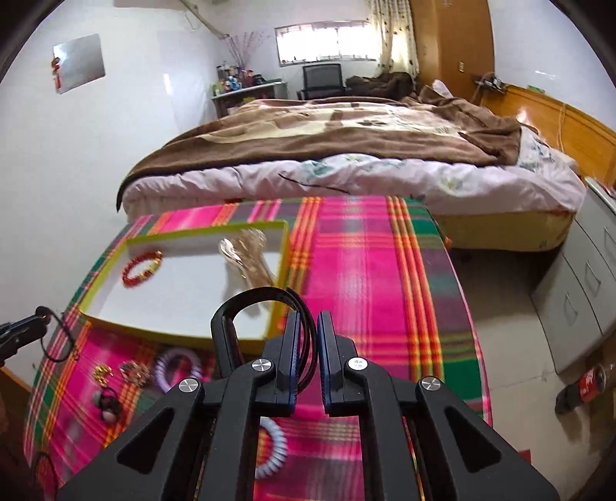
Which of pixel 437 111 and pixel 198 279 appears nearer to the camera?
pixel 198 279

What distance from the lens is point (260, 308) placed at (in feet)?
0.741

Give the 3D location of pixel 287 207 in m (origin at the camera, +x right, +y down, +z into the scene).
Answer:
(-0.028, -0.078, 0.355)

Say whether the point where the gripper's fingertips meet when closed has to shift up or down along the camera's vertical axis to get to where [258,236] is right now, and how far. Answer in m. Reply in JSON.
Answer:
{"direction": "up", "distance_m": 0.059}

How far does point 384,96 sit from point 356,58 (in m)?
0.705

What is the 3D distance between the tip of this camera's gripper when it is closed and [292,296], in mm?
18

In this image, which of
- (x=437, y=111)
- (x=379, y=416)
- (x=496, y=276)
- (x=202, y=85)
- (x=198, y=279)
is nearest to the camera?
(x=379, y=416)

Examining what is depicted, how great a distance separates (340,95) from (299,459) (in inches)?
106.91

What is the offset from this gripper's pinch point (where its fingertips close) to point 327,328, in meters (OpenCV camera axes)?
(0.008, -0.005, -0.026)

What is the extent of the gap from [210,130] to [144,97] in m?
1.010

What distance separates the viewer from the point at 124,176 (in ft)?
3.895

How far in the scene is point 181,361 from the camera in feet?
0.622

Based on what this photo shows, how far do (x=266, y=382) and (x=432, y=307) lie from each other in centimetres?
18.8

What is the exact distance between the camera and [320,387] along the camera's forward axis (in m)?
0.166

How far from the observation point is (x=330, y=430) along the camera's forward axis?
13.9 cm

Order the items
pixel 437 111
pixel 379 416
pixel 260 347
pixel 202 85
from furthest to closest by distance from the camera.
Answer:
pixel 202 85, pixel 437 111, pixel 260 347, pixel 379 416

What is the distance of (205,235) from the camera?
0.293m

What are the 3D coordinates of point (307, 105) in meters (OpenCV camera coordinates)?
(0.009, -1.035, 1.367)

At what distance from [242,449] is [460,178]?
2.297 feet

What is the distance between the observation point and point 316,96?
2.116 metres

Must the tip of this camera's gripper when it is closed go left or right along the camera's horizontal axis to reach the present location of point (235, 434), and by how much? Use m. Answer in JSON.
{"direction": "left", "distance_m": 0.019}

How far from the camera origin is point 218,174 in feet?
2.120

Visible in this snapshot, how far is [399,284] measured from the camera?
22.8cm

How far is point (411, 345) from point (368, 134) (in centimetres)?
82.1

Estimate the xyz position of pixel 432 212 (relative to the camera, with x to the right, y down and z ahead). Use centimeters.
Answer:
(33.3, -12.2, 55.0)

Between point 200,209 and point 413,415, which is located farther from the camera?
point 200,209

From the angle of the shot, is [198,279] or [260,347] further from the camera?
[198,279]
